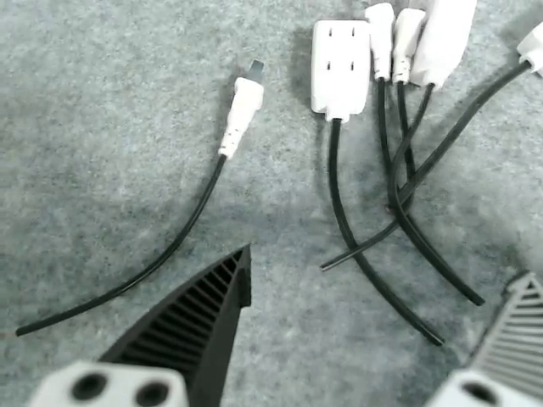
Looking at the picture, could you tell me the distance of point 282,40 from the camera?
8.79 inches

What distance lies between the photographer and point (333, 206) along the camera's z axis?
0.18m

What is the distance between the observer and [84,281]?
0.579 ft

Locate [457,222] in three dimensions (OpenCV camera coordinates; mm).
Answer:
(94, 9, 193)

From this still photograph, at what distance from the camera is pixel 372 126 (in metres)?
0.21

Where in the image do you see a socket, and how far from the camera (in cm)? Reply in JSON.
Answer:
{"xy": [342, 54], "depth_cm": 19.8}

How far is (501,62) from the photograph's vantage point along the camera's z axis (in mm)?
224

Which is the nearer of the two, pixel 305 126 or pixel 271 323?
pixel 271 323

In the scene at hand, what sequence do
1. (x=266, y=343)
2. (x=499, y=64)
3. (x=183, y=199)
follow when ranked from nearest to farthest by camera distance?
(x=266, y=343) < (x=183, y=199) < (x=499, y=64)

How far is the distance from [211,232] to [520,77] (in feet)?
0.65

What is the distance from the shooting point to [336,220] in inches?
7.51

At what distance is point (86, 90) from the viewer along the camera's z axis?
20.7 centimetres

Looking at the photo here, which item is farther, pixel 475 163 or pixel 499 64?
pixel 499 64

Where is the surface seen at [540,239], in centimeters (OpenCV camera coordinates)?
(13.4, 1.8, 19.1)

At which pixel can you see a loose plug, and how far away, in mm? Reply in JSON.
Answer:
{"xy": [243, 107], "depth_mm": 190}

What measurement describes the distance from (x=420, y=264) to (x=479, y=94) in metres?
0.11

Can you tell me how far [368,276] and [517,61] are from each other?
0.16m

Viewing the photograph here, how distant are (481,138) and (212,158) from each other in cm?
14.5

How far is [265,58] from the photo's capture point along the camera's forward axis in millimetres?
219
